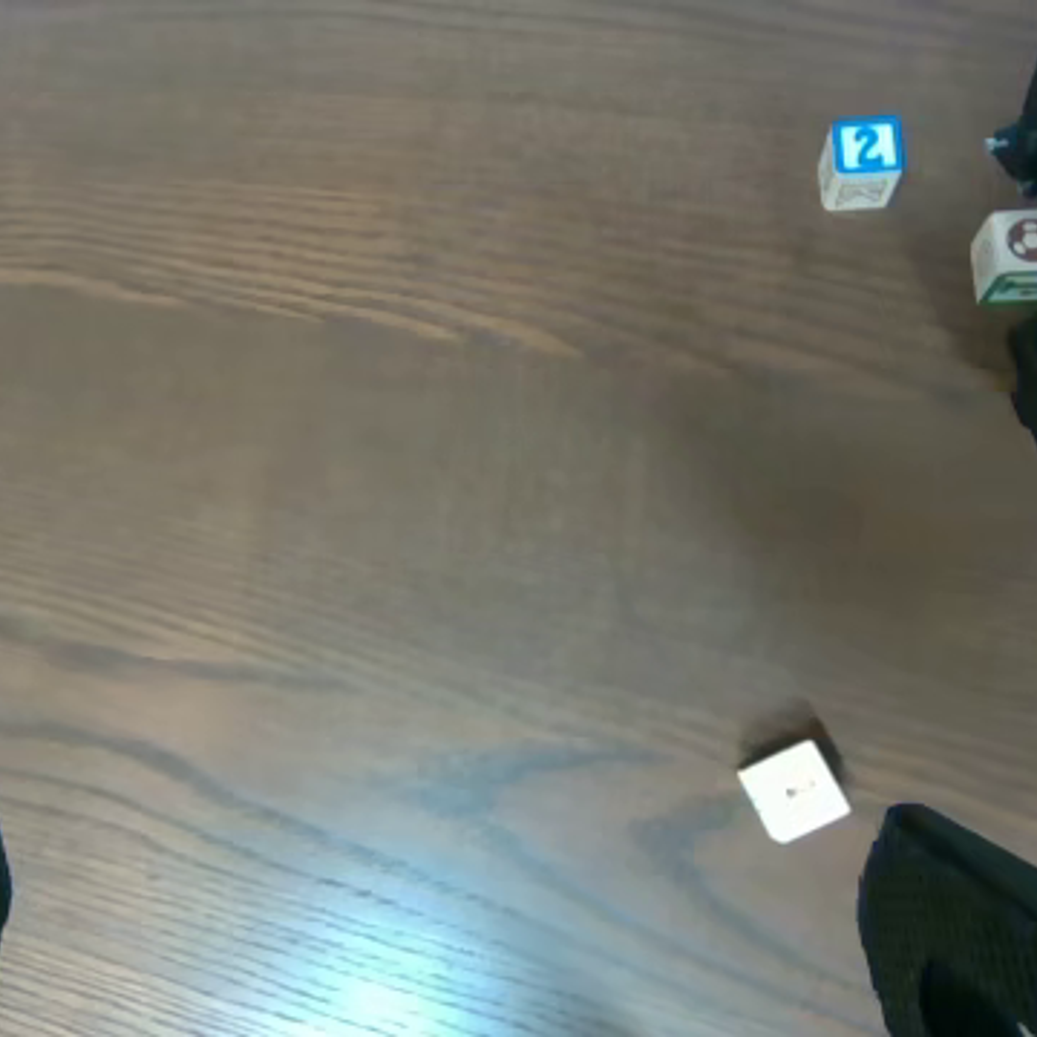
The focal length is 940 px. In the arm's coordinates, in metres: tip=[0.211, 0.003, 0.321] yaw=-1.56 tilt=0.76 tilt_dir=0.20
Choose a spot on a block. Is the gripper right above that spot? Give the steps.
Block: pixel (862, 156)
Where the gripper would land: (551, 809)
Offset right in the picture ≈ 0.153 m
Offset up in the picture ≈ 0.292 m
Picture right, in the arm's axes = (cos(yaw), sin(yaw)) = (cos(-1.56), sin(-1.56)) = (0.011, -1.000)
Picture up, in the arm's axes = (-sin(yaw), cos(yaw)) = (1.000, 0.011)
Move = offset right · picture right + offset up · picture up = 0.153 · (0.011, -1.000) + 0.292 · (1.000, 0.011) = (0.294, -0.150) m
Target = tip + move = (0.211, 0.003) + (0.294, -0.150) = (0.505, -0.147) m
Distance to move = √(0.294² + (-0.150)²) = 0.330 m
Lined up (within 0.02 m)? 0.330 ≥ 0.02, so no
